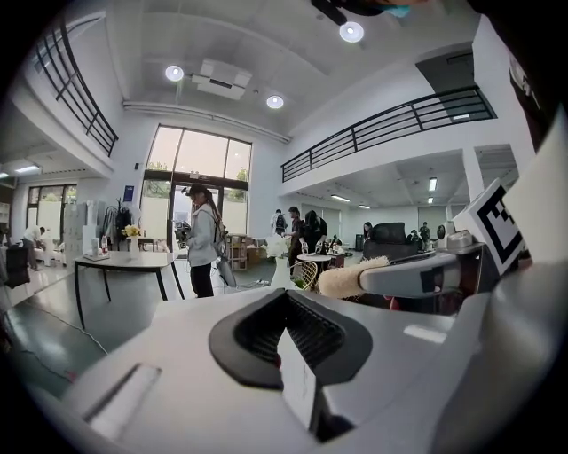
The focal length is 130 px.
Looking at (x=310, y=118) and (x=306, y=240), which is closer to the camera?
(x=306, y=240)

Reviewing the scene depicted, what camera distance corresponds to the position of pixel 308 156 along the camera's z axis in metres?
4.10

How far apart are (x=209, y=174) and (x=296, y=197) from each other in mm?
3518

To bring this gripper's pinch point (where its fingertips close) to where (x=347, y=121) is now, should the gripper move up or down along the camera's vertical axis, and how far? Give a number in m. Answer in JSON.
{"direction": "up", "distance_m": 2.839}

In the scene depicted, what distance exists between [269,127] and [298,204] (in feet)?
11.10

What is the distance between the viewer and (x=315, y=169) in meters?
3.70

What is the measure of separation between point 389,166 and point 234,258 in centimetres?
399.0

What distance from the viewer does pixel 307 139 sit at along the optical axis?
4.15m

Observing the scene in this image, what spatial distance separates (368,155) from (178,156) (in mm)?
5265

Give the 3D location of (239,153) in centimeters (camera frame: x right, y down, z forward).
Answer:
(-162.2, -265.8, 453.6)

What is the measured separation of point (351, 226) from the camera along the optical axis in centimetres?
659.3

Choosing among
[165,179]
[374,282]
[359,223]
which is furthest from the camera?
[359,223]

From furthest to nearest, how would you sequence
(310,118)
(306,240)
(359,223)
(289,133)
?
(359,223), (289,133), (310,118), (306,240)

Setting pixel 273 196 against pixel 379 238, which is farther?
pixel 273 196

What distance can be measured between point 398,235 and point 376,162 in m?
2.21

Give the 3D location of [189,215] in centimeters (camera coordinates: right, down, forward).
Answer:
(-284.2, -29.9, 361.0)

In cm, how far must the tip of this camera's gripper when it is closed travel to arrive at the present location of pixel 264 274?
316.4

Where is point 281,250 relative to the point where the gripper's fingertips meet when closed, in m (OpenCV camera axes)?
(-0.012, 0.054, 0.440)

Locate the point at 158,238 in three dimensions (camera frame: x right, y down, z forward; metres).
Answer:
(-3.581, 0.410, 3.037)

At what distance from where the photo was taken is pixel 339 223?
714.3cm

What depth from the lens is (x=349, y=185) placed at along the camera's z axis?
4.09 meters

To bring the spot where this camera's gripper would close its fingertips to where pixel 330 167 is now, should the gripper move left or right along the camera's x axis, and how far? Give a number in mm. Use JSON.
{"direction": "right", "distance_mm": 1253}

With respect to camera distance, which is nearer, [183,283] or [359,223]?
[183,283]

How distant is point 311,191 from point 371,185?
2.25m

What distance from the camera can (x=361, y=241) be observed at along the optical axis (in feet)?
20.46

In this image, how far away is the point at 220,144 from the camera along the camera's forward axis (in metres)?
4.13

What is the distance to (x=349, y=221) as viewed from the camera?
263.08 inches
